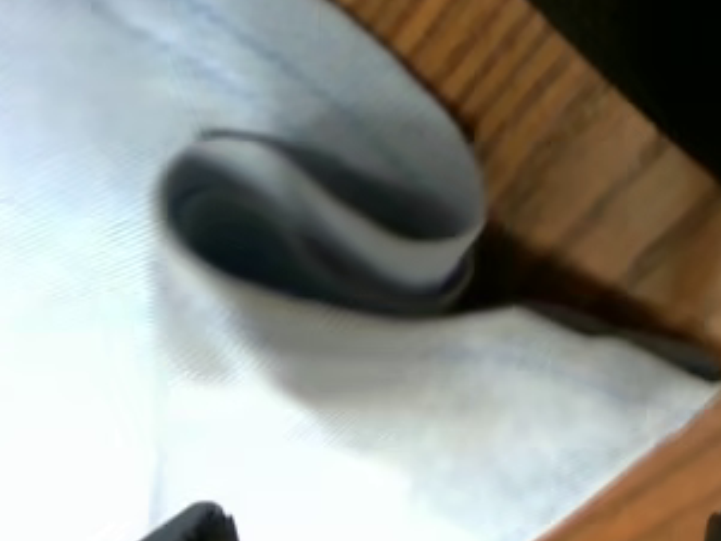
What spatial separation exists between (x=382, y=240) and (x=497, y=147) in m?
0.025

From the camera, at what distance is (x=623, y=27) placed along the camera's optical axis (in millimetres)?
80

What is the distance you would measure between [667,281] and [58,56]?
0.293 ft

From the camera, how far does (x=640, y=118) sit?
0.294ft

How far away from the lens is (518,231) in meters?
0.107

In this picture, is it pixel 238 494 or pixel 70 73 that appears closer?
pixel 70 73

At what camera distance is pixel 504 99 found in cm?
9.4

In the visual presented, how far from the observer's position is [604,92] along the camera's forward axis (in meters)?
0.089

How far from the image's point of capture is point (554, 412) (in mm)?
130

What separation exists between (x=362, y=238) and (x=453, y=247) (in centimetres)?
1.4

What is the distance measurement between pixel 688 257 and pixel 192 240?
75mm

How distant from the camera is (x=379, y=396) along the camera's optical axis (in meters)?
0.140

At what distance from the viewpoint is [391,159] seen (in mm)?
108

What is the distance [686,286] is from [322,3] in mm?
61

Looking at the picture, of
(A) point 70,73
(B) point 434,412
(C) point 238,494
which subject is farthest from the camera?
(C) point 238,494

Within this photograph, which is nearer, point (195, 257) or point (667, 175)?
point (667, 175)

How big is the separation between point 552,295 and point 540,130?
2.9 centimetres

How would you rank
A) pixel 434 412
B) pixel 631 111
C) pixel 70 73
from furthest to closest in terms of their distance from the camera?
pixel 434 412 → pixel 70 73 → pixel 631 111

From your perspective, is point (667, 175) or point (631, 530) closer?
point (667, 175)

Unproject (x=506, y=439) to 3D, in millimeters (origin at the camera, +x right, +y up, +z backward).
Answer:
(27, -31, -139)

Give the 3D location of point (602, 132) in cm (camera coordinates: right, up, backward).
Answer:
(3.0, 1.7, -9.2)

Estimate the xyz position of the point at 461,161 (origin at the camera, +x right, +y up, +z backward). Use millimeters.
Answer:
(14, 15, -104)

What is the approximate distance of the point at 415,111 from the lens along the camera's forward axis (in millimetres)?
101
